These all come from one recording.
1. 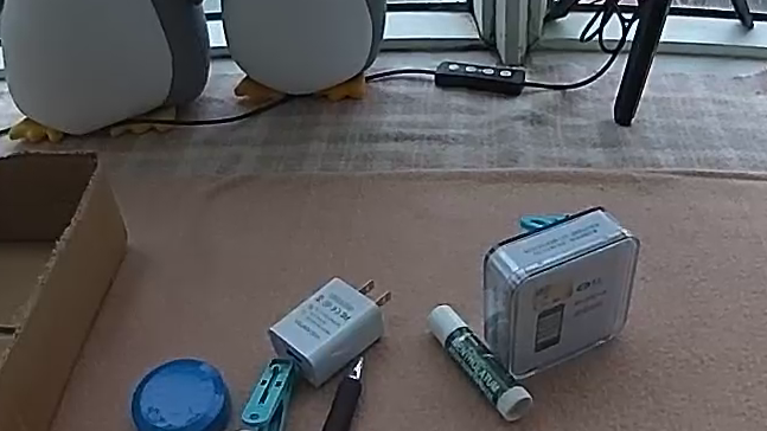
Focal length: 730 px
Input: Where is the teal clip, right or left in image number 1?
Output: left
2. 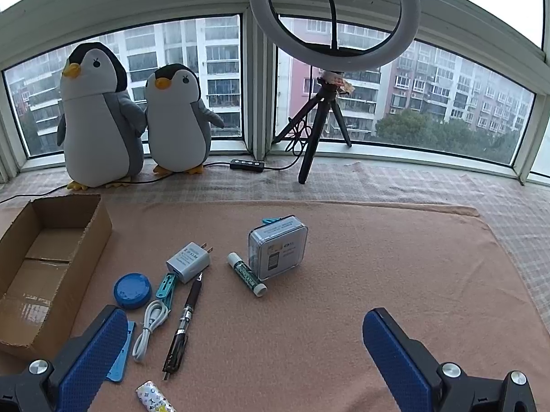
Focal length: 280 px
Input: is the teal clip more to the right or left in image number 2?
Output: left
